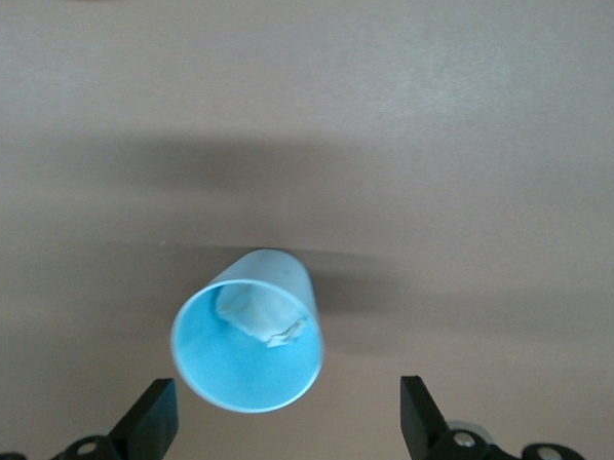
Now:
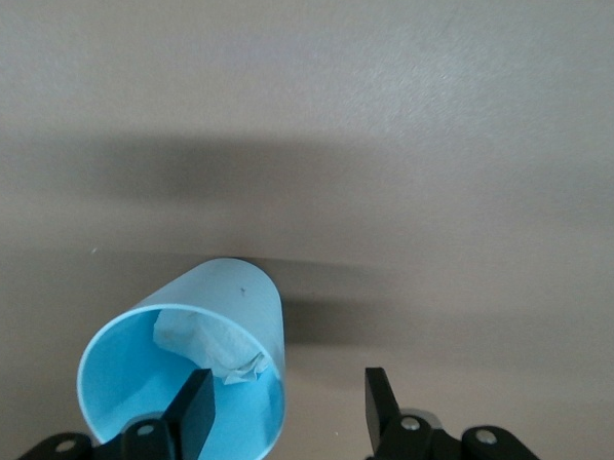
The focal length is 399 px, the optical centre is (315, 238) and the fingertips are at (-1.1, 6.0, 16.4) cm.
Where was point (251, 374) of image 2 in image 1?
[289, 338]
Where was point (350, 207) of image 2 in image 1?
[364, 205]
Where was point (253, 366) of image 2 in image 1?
[290, 332]
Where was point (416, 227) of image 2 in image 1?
[421, 219]
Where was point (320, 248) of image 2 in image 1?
[341, 240]
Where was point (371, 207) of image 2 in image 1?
[381, 204]
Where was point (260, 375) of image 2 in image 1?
[296, 339]
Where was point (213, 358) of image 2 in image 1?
[259, 327]
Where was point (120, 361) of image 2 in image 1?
[195, 328]
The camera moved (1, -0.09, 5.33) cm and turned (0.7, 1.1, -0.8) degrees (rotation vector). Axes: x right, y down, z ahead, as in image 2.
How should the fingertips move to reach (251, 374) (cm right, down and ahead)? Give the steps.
In image 1: (289, 338)
Lens distortion: small
Without the rotation = (289, 338) rotated by (-0.7, -1.1, 0.8) degrees = (280, 343)
Shift in y = 343 - 374 = -31 px
Pixels from centre = 343 - 238 = 105 px
Depth = (focal length · move down - pixels from centre · move ahead) / shift = (399 · (-0.09) - 105 · 5.33) / (-31) = (-35.91 - 559.65) / (-31) = -595.56 / (-31) = 19.2 cm
Right of the camera = (x - centre x) · depth / focal length = (251 - 315) · 19.2 / 399 = -3.1 cm
Down from the camera = (y - centre y) · depth / focal length = (374 - 238) · 19.2 / 399 = 6.5 cm
Offset = (right, down, depth) - fingertips = (-3.1, 6.5, 19.2) - (-1.1, 6.0, 16.4) = (-2.0, 0.5, 2.8) cm
Between the fingers? no
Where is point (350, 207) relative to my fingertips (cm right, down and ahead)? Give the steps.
In image 1: (364, 205)
Lens distortion: small
Without the rotation = (364, 205) rotated by (-0.7, -1.1, 0.8) degrees = (357, 211)
Shift in x = 357 - 350 = 7 px, too small to triangulate
Depth ≈ 20.1 cm
Right of the camera = (x - centre x) · depth / focal length = (350 - 315) · 20.1 / 399 = 1.8 cm
Down from the camera = (y - centre y) · depth / focal length = (207 - 238) · 20.1 / 399 = -1.6 cm
Offset = (right, down, depth) - fingertips = (1.8, -1.6, 20.1) - (-1.1, 6.0, 16.4) = (2.9, -7.6, 3.7) cm
Between the fingers? no
